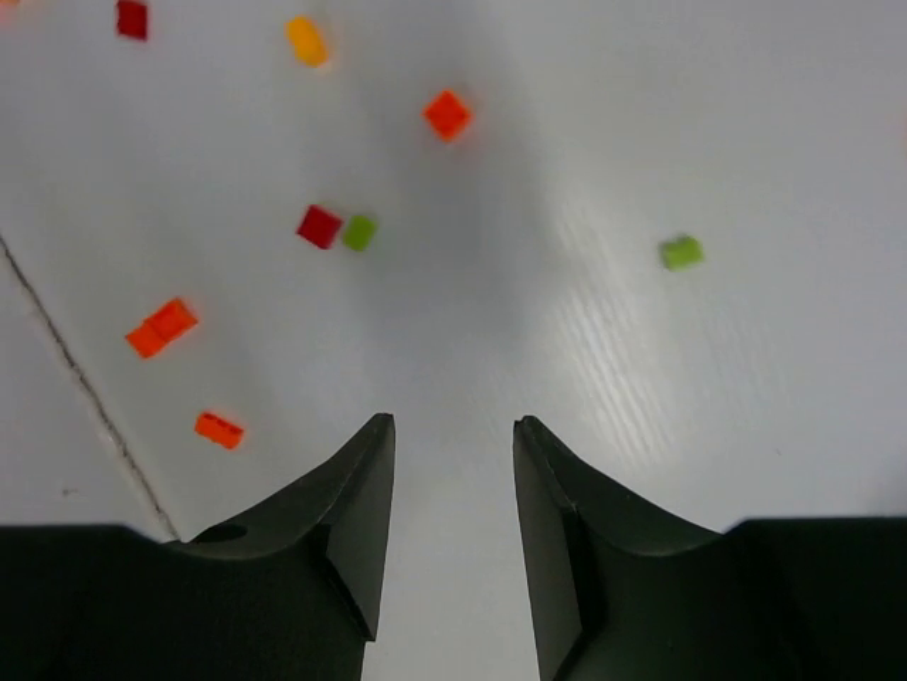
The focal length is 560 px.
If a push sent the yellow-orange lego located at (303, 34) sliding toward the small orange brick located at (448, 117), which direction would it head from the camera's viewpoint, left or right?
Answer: right
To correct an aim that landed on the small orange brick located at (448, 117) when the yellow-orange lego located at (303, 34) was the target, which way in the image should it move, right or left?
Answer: left
